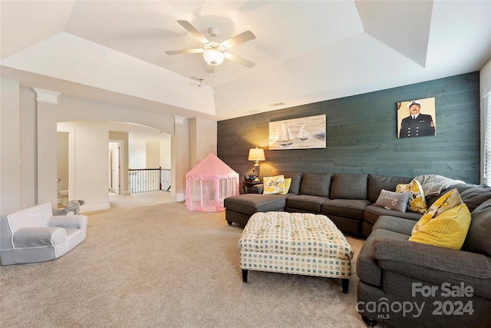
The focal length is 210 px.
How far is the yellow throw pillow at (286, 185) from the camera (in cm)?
443.4
